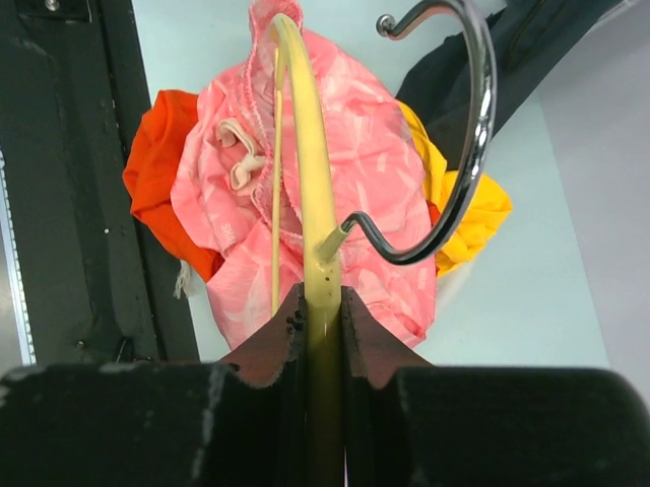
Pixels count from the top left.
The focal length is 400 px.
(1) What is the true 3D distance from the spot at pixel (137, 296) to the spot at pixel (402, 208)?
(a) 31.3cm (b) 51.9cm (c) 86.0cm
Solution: (a) 31.3cm
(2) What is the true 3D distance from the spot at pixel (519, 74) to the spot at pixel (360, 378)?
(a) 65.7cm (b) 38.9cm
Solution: (b) 38.9cm
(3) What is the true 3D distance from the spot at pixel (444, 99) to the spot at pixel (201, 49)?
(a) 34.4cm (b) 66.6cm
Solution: (a) 34.4cm
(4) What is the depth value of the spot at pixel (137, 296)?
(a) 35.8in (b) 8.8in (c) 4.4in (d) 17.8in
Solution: (d) 17.8in
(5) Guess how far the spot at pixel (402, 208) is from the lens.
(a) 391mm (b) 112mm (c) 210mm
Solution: (a) 391mm
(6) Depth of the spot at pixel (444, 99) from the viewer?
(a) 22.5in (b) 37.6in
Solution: (a) 22.5in
